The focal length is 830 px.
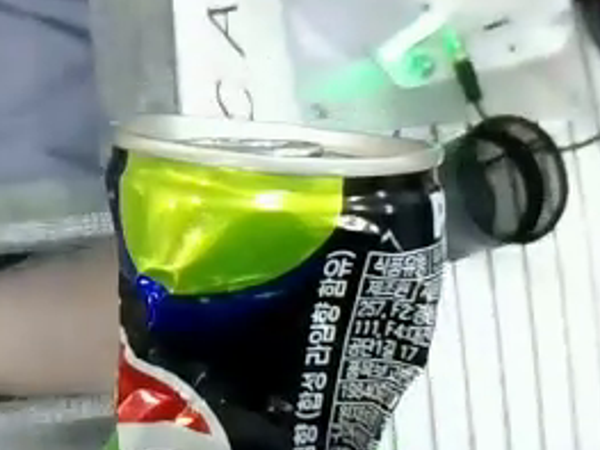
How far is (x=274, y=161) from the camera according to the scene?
0.336ft

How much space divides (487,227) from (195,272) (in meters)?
0.455

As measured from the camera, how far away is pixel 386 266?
10.7cm

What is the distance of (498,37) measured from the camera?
0.563 m

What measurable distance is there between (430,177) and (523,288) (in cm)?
52.7

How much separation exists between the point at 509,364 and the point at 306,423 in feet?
1.698

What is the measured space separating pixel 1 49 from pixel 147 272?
0.317m

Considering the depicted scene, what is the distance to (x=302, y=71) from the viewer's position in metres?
0.579

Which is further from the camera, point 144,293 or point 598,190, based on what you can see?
point 598,190

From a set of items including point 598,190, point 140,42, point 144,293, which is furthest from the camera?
point 598,190

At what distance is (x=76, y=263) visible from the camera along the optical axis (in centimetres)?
38.5

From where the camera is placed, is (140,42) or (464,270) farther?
(464,270)

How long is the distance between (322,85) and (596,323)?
282 millimetres

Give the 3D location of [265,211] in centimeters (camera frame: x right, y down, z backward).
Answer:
(-0.4, -0.2, -10.3)

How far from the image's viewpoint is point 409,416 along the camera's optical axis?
1.869ft

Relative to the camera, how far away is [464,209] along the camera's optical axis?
1.763 feet

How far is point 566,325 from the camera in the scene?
2.026 feet

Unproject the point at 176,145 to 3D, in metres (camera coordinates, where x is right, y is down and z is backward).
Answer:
(-0.016, -0.010, -0.106)

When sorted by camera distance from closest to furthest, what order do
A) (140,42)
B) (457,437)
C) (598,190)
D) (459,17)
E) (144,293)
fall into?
(144,293), (140,42), (459,17), (457,437), (598,190)

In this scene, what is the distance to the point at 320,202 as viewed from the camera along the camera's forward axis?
10.3cm

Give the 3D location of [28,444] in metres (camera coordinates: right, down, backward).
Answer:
(-0.121, 0.098, -0.348)

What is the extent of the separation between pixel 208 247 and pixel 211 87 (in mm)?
217

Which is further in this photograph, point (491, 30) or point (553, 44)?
point (553, 44)
